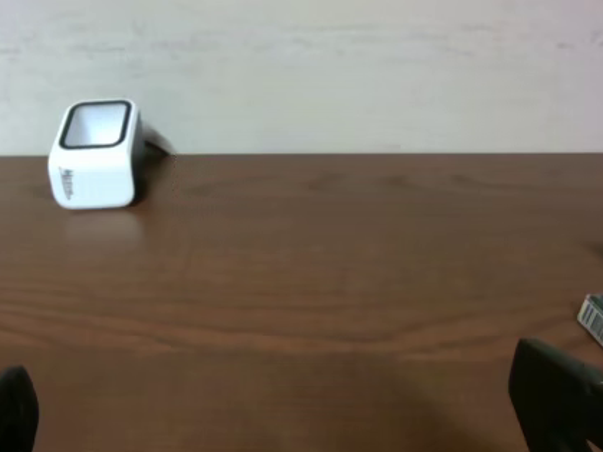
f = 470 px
Report the depth value at the point at (x=458, y=276).
A. 0.77 m B. 0.40 m

B.

Say the depth of the point at (x=589, y=230).
A. 1.78 m B. 0.46 m C. 3.50 m D. 0.91 m

B.

Please report the distance between the lens and the point at (x=587, y=431).
A. 0.07 m B. 0.04 m C. 0.02 m D. 0.01 m

A.

Under 0.88 m from the camera, the point at (x=25, y=247)?
A. Yes B. No

A.

nearer the camera? the point at (x=419, y=208) or the point at (x=49, y=388)
A. the point at (x=419, y=208) B. the point at (x=49, y=388)

B.

